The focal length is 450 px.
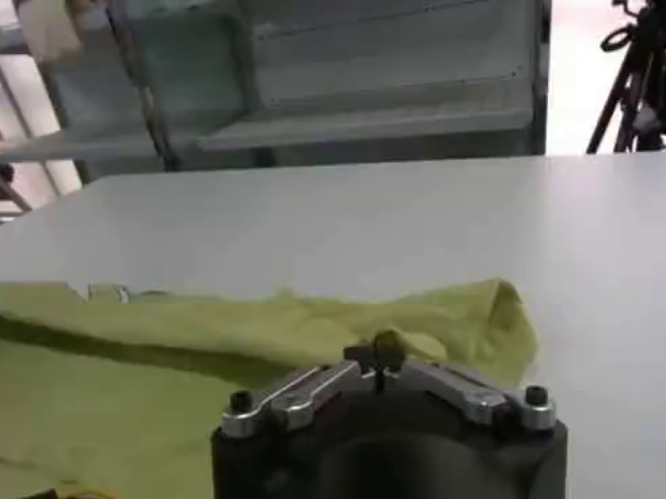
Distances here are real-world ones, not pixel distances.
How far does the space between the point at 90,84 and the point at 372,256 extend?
1.865 meters

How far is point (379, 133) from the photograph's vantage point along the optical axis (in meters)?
1.107

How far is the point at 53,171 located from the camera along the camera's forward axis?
251.6cm

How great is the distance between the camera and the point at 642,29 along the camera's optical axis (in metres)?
0.938

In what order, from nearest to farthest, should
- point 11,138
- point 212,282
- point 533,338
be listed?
point 533,338, point 212,282, point 11,138

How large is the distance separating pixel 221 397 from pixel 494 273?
0.718ft

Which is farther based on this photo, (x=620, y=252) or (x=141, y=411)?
(x=620, y=252)

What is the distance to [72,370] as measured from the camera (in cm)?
34.2

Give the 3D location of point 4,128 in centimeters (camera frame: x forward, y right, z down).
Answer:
(251.2, -174.6, -64.5)

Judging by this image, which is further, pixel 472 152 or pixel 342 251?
pixel 472 152

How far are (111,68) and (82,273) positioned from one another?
1.562 m

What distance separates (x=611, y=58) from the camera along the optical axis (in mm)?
1157

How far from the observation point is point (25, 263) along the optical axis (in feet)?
1.833

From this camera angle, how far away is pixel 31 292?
41.0cm

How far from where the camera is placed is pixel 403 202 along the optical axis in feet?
1.638

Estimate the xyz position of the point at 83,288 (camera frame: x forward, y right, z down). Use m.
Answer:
(0.468, -0.251, 0.039)

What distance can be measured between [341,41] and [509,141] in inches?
23.47

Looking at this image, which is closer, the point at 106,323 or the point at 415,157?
the point at 106,323

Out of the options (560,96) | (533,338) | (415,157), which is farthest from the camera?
(415,157)

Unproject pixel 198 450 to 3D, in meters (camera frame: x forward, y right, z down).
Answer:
(0.250, -0.074, 0.111)

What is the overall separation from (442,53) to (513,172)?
91.6 centimetres

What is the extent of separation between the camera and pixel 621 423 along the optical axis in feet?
0.690

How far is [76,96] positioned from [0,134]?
33.23 inches
